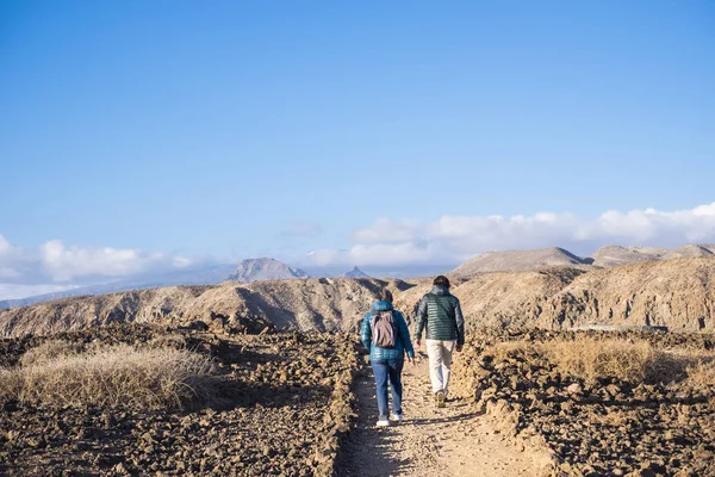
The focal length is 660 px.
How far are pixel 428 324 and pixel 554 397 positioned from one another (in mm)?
2231

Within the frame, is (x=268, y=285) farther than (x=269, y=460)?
Yes

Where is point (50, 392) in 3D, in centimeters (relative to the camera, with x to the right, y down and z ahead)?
(-465, 234, 1005)

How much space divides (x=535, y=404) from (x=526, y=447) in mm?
1842

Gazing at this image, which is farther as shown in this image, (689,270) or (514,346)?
(689,270)

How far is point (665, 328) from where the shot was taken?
87.8ft

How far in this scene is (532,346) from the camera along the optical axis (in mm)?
14875

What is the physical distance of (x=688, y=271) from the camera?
114 feet

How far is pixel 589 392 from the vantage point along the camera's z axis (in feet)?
34.6

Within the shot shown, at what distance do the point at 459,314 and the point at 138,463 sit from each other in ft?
16.8

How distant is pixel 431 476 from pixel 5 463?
4.64 m

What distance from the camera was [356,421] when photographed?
958 cm

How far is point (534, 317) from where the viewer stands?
38.3 meters

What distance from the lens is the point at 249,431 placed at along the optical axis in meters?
8.98

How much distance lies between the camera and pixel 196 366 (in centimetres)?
1145

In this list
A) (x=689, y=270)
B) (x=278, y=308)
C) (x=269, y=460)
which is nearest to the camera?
(x=269, y=460)

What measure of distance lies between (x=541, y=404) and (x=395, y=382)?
2.19 m

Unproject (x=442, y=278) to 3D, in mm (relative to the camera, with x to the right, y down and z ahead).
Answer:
(1349, 632, 10500)

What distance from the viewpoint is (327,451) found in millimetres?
7738

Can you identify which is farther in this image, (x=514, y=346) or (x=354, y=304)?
(x=354, y=304)

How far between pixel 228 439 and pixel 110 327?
499 inches

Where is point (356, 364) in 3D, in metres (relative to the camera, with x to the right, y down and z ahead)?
(-0.01, 2.74, 14.46)

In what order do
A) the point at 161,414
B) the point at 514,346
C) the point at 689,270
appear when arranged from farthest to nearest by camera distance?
1. the point at 689,270
2. the point at 514,346
3. the point at 161,414
